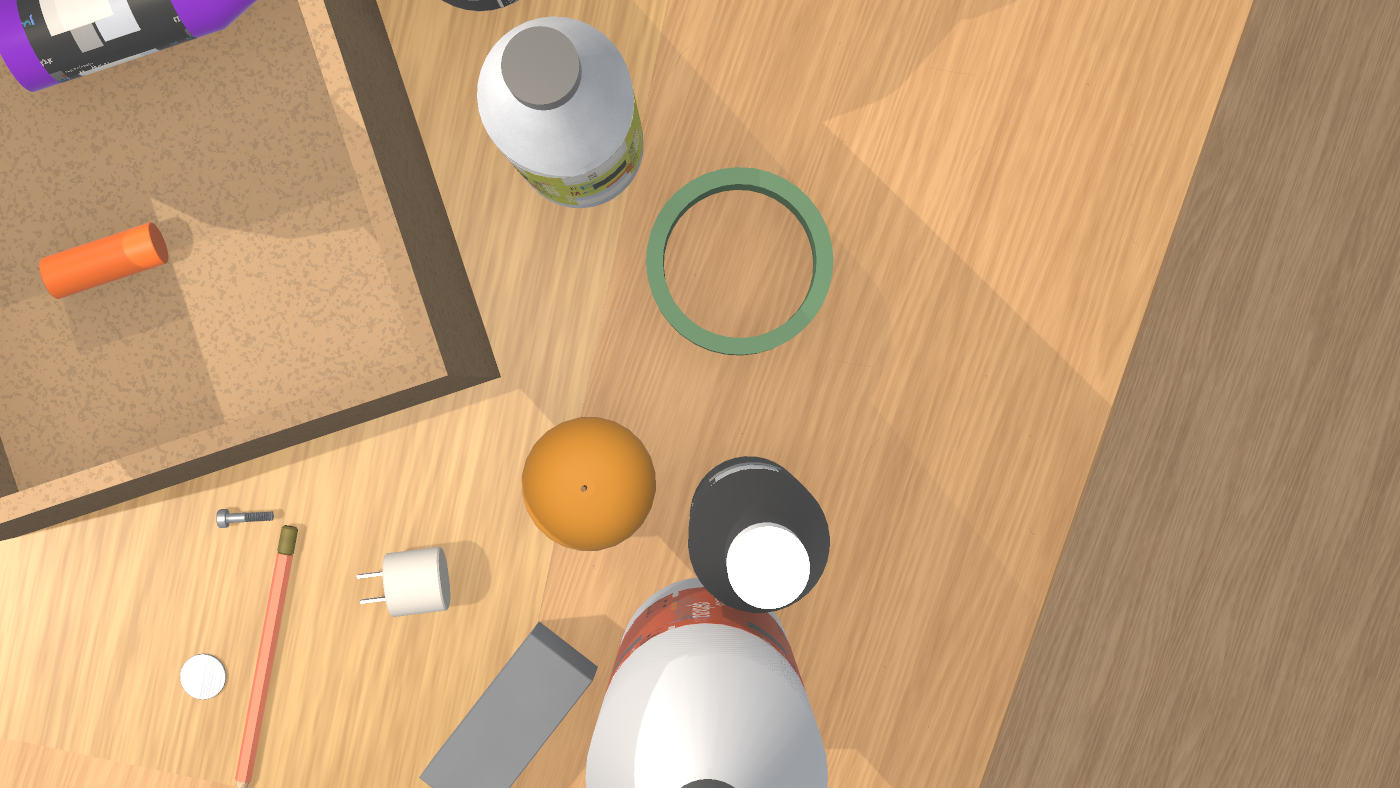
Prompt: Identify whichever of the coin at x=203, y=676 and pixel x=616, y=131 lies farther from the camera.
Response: The coin at x=203, y=676

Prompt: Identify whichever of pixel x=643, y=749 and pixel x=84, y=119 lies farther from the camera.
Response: Pixel x=84, y=119

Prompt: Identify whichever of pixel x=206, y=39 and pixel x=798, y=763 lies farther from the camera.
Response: Pixel x=206, y=39

